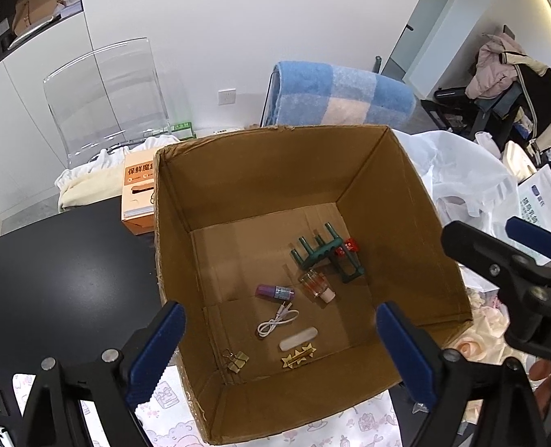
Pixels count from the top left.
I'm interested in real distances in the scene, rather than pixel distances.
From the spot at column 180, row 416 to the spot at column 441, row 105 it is 287 cm.
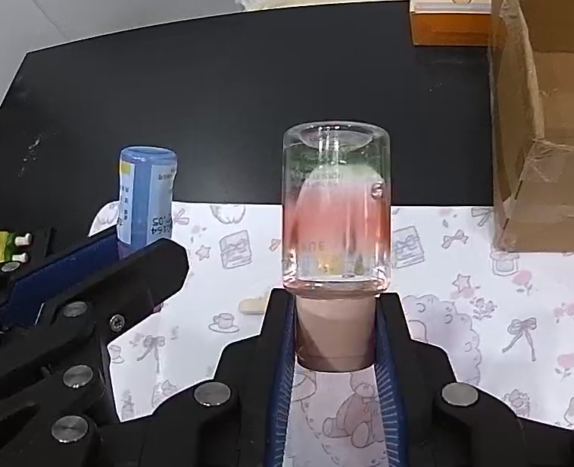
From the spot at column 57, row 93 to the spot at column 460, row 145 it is 69 cm.
